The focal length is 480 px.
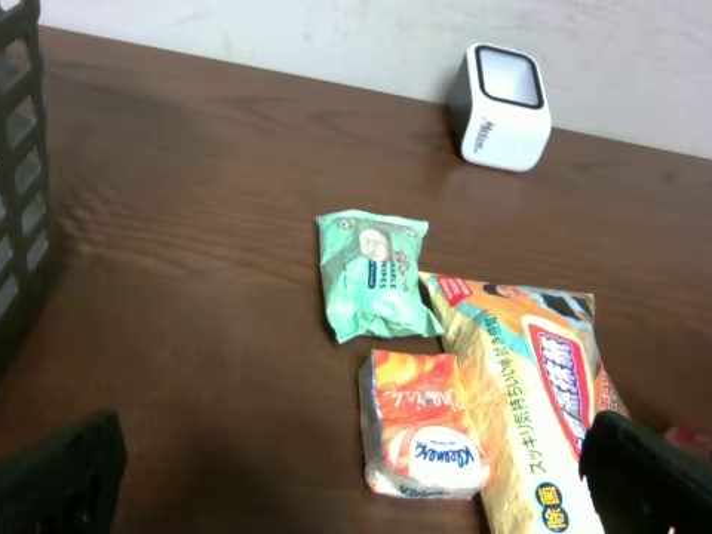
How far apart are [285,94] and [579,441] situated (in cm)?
43.7

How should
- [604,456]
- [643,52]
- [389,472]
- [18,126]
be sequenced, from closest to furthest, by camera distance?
[604,456], [18,126], [389,472], [643,52]

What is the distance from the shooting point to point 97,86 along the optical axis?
0.44 m

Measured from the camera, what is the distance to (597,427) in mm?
92

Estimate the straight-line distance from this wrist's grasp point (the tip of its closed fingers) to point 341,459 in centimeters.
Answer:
16.0

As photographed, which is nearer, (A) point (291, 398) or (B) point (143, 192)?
(A) point (291, 398)

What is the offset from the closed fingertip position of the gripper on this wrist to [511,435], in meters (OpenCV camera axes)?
(0.075, 0.045, 0.130)

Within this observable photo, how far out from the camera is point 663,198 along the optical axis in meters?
0.57

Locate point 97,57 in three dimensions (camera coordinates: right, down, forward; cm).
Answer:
(-25.9, -21.0, 47.6)

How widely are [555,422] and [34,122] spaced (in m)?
0.27

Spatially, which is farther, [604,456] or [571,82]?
[571,82]

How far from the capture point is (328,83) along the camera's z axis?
565 millimetres

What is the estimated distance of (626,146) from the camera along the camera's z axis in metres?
0.66

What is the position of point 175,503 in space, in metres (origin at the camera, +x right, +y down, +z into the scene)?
(-0.079, 0.103, 0.208)

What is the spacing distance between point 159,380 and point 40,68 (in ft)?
0.50

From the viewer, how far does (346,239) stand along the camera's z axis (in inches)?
12.86

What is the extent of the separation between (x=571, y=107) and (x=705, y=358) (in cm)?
36.4

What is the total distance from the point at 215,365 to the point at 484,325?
14.9 centimetres

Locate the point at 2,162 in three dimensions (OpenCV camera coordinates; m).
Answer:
(-0.132, -0.039, 0.177)

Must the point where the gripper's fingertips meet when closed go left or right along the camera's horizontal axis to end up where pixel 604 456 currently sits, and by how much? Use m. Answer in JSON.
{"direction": "right", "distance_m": 0.048}

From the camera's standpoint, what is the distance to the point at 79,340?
25.2 cm

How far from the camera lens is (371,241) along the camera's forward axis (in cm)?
32.0

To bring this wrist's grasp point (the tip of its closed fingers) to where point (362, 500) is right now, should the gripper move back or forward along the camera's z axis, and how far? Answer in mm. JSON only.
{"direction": "forward", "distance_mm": 135}

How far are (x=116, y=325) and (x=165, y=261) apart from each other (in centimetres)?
5.6

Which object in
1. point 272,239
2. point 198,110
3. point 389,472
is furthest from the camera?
point 198,110

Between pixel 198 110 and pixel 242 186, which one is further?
pixel 198 110

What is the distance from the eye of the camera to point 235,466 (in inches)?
8.91
